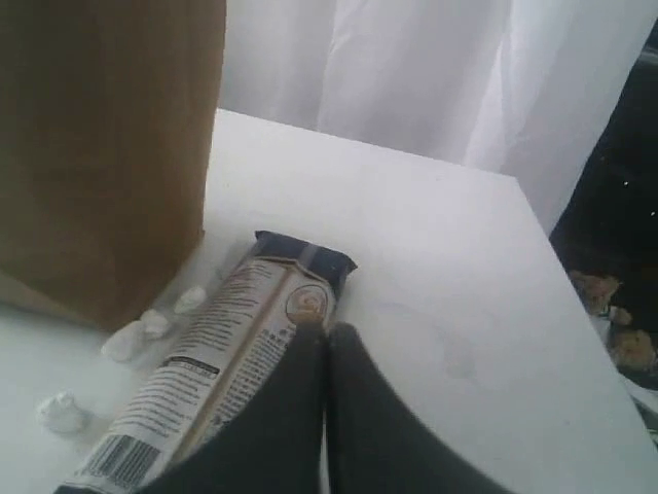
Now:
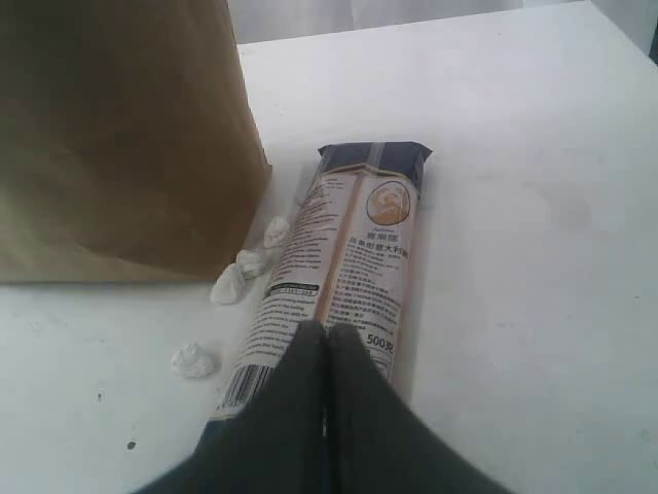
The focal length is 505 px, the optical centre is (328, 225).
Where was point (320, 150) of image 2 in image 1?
[257, 233]
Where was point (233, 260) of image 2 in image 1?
[138, 317]
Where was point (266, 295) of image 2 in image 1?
[163, 365]
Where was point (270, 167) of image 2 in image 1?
[203, 232]
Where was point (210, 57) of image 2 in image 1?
[190, 126]
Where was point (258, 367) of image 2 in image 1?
[133, 441]
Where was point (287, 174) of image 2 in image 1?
[218, 244]
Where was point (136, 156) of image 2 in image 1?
[85, 194]
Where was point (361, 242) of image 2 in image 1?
[272, 336]
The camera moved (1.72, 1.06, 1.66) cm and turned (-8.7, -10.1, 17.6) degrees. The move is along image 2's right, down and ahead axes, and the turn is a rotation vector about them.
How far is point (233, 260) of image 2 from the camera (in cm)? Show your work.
In image 1: (138, 317)
Lens distortion: small
With the camera's turn undone = (138, 317) rotated by (8.7, 10.1, -17.6) degrees = (259, 274)
Shift in x = 259 − 233 = 26 px
Pixels from centre = 259 − 328 = -69 px
Depth = (focal length × move right − pixels from centre × move ahead) ÷ shift = (505 × 1.72 − (-69) × 1.66) ÷ 26 = (868.6 − (-114.54)) ÷ 26 = 983.14 ÷ 26 = 37.8 cm
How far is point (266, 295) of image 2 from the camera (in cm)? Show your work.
In image 1: (163, 365)
Lens distortion: small
With the camera's turn undone = (163, 365) rotated by (8.7, 10.1, -17.6) degrees = (295, 310)
Shift in x = 295 − 266 = 29 px
Pixels from centre = 295 − 328 = -33 px
Depth = (focal length × move right − pixels from centre × move ahead) ÷ shift = (505 × 1.72 − (-33) × 1.66) ÷ 29 = (868.6 − (-54.78)) ÷ 29 = 923.38 ÷ 29 = 31.8 cm
